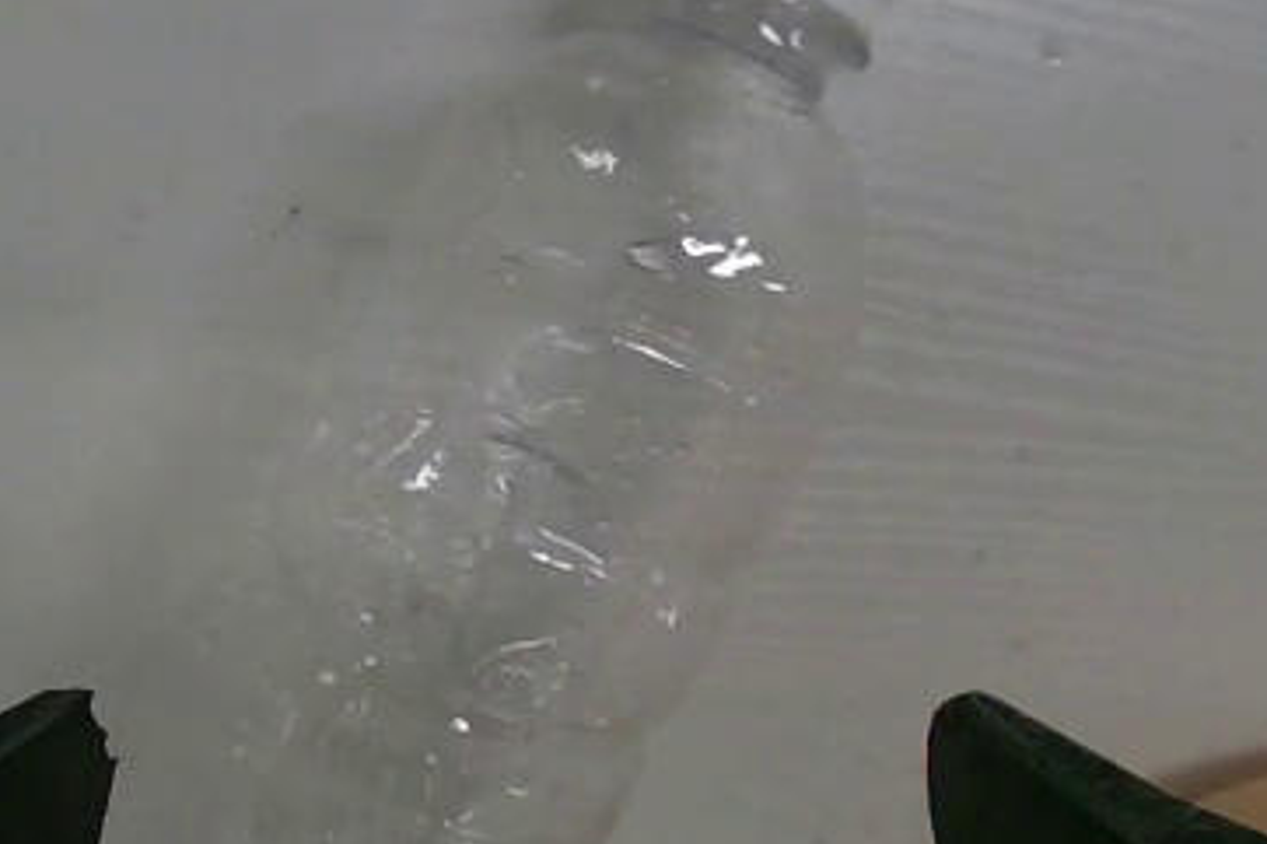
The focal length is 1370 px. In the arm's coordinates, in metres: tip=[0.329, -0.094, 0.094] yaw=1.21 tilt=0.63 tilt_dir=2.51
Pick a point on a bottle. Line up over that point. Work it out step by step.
Bottle: at (523, 506)
Going straight down, the gripper lands at: (440, 545)
Offset right in the picture ~ 0.014 m
Offset up in the picture ~ 0.005 m
Picture right, in the arm's axes = (cos(yaw), sin(yaw)) = (cos(1.21), sin(1.21)) = (0.353, 0.936)
Picture up, in the arm's axes = (-sin(yaw), cos(yaw)) = (-0.936, 0.353)
Move = offset right * picture right + offset up * picture up = 0.014 * (0.353, 0.936) + 0.005 * (-0.936, 0.353) = (0.000, 0.015) m
Goal = tip + move = (0.329, -0.094) + (0.000, 0.015) = (0.329, -0.079) m
Length of the move = sqrt(0.000**2 + 0.015**2) = 0.015 m
Lined up before moving (within 0.02 m)? 0.015 < 0.02, so yes
